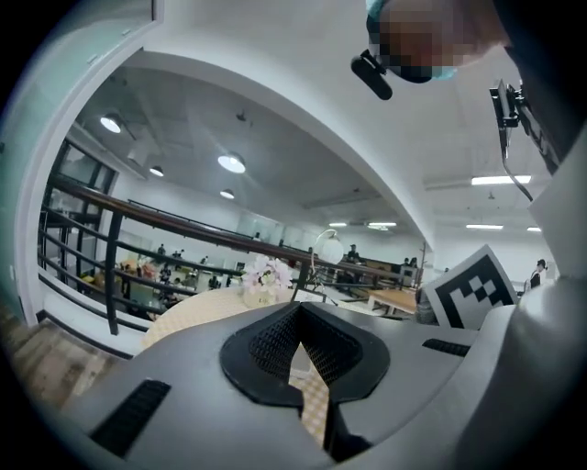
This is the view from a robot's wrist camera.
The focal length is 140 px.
camera range to the point at 216,116: 1.99 meters.
depth reading for the point at 397,190: 1.87 meters.
Euclidean distance the point at 226,340 to the point at 216,116: 3.39 meters.
the point at 171,185 or the point at 356,134 in front: The point at 356,134.
